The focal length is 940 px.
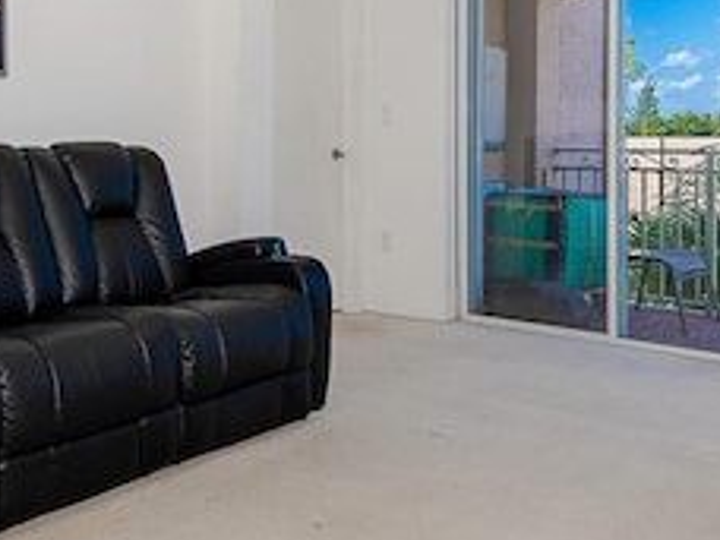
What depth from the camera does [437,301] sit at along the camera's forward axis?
5223 mm

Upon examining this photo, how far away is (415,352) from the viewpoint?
446 centimetres

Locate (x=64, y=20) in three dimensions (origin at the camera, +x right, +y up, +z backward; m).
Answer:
(-1.21, 1.03, -3.73)

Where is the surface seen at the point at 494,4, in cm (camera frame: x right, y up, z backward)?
(72, 144, -497)

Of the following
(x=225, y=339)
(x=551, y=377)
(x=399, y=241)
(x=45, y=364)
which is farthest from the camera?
(x=399, y=241)

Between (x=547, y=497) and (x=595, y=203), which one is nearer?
(x=547, y=497)

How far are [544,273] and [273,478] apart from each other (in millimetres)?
2510

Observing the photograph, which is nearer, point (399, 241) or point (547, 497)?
point (547, 497)

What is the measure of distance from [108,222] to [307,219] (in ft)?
6.51

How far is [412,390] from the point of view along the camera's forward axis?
3.82 meters

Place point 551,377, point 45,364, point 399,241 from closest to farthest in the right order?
1. point 45,364
2. point 551,377
3. point 399,241

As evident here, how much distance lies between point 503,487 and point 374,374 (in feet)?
4.38

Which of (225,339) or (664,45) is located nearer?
(225,339)

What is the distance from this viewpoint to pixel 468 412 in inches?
138

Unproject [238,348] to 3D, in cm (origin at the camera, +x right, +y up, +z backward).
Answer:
(-38, -23, -299)

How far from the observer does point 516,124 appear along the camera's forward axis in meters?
4.95

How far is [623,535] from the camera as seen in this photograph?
2.49 metres

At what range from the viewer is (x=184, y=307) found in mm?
2970

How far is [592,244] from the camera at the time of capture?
472 centimetres

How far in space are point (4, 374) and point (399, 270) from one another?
10.5 feet

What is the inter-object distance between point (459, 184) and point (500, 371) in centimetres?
135

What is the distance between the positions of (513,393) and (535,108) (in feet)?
5.67

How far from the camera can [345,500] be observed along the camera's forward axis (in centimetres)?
269
